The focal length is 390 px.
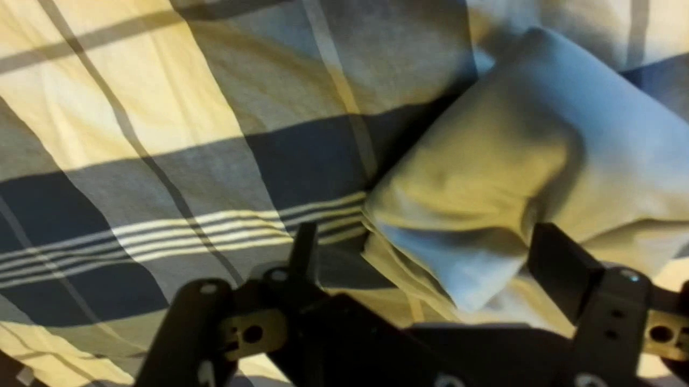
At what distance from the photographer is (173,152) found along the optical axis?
0.280 meters

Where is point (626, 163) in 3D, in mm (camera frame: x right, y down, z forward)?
(123, -14, 175)

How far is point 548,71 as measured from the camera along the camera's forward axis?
0.176 meters

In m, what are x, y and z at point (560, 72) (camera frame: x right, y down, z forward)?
(0.094, -0.054, 0.175)

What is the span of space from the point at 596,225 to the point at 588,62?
79mm

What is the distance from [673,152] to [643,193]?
0.021 meters

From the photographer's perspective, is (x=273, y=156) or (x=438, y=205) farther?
(x=273, y=156)

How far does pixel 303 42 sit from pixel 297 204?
11.7 cm

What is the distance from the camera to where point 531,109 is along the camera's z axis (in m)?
0.182

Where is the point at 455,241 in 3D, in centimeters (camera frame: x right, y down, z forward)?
(6.4, 2.8, 23.6)

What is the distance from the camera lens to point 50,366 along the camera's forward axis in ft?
1.645

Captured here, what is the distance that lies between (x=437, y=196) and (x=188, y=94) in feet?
0.553

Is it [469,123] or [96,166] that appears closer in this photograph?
[469,123]

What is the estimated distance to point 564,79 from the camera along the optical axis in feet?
0.572

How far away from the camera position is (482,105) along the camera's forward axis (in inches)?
7.74

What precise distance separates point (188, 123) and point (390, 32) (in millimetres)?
145

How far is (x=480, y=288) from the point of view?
9.31 inches

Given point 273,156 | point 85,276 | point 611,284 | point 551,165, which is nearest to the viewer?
point 611,284

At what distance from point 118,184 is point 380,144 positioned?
0.670 ft

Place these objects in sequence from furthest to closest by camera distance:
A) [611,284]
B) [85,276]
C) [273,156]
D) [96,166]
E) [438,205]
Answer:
[85,276] → [96,166] → [273,156] → [438,205] → [611,284]

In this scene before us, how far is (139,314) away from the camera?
389 millimetres

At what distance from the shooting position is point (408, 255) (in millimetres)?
255

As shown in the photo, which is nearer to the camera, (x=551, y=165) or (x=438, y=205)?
(x=551, y=165)
